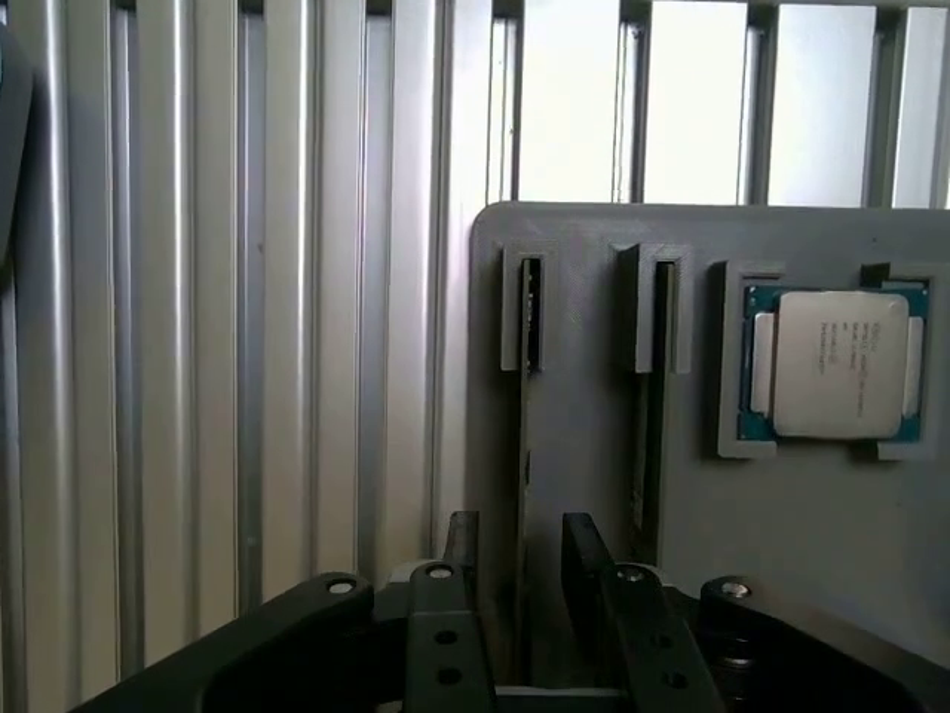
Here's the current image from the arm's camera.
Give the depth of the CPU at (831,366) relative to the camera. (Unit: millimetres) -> 166 mm
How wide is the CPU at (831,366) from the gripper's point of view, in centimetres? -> 5.1 cm
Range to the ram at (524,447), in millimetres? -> 166 mm
